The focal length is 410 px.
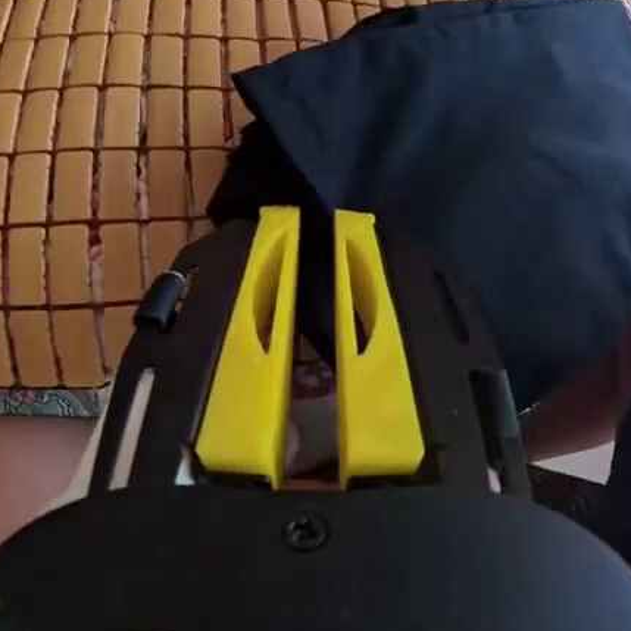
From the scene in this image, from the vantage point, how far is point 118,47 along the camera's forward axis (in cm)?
19.2

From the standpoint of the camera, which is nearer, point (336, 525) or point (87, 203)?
point (336, 525)

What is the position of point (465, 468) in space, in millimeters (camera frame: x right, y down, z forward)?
(24, 26, 66)

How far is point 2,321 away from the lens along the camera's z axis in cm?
17.4

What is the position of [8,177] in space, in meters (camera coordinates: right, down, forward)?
(-0.165, -0.063, 0.175)

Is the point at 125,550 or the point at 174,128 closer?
the point at 125,550

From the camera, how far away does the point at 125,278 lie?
0.192m

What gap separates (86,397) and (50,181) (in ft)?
0.373

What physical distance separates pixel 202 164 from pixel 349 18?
0.157 metres

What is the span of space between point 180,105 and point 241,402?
19.4 centimetres

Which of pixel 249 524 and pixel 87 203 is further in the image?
pixel 87 203

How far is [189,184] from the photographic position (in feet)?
0.671

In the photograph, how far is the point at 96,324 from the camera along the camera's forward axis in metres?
0.188

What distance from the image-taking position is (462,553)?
52 mm

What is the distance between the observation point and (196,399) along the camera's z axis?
0.074 m

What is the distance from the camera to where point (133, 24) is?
7.68 inches

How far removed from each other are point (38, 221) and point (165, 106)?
9.4cm

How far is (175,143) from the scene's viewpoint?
20.2 cm

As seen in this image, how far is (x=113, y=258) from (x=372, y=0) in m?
0.258

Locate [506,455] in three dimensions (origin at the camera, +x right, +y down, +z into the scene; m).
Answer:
(0.033, 0.026, 0.068)

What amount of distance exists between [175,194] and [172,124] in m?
0.042
